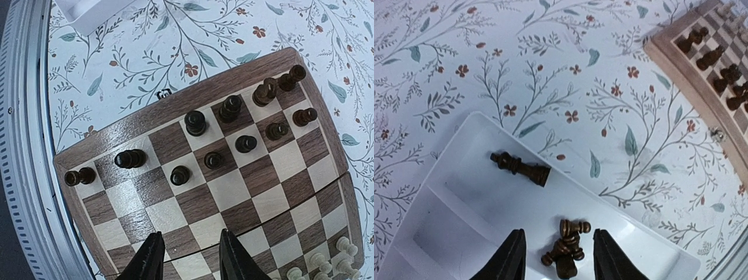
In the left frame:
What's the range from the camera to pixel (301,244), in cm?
15.9cm

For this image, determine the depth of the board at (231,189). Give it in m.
0.168m

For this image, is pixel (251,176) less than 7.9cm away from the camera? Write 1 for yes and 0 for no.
0

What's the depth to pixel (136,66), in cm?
20.8cm

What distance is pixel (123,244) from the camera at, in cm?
17.0cm

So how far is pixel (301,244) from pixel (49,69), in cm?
36.8cm

